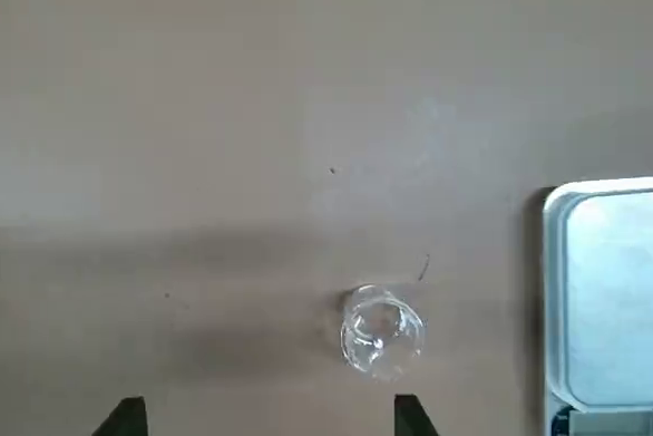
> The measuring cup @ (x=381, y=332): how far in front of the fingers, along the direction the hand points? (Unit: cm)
16 centimeters
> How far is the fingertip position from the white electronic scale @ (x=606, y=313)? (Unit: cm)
24 centimeters
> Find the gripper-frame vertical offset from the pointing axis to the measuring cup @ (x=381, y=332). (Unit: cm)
down by 3 centimeters
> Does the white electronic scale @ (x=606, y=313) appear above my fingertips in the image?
yes
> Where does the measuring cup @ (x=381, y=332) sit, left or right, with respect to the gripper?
right
